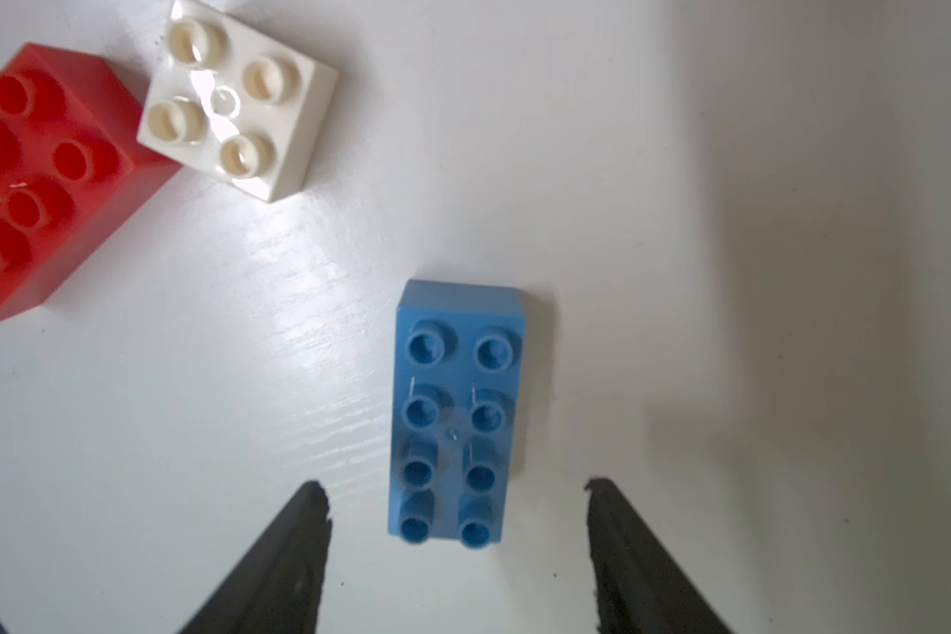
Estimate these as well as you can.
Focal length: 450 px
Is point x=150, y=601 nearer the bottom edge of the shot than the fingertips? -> Yes.
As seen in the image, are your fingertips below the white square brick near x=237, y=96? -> Yes.
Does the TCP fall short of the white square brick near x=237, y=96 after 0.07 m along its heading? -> No.
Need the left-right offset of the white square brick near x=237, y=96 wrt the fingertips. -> Left 4.6 cm.
